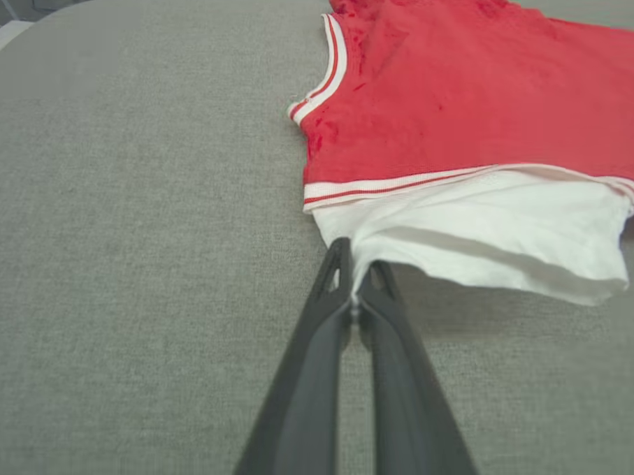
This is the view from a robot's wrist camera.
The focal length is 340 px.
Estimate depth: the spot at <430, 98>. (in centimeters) Approximately 24.2 centimeters
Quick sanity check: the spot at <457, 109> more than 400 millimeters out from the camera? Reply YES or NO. NO
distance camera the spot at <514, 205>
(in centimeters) Approximately 13.3 centimeters
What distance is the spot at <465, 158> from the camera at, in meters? Approximately 0.214 meters
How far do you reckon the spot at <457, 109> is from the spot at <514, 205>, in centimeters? Approximately 13.3 centimeters
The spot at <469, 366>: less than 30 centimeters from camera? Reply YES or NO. YES
